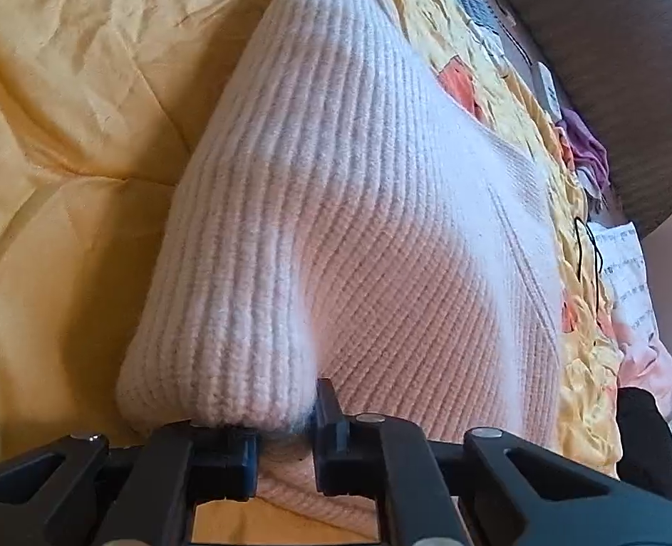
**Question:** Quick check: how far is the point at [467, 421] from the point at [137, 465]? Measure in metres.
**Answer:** 0.115

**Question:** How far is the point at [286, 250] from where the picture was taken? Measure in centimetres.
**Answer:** 13.3

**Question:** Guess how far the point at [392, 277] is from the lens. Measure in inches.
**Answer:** 6.1

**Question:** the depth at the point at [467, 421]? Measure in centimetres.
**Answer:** 16.5

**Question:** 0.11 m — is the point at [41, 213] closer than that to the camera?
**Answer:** No.

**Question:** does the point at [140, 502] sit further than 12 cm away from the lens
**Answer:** No.

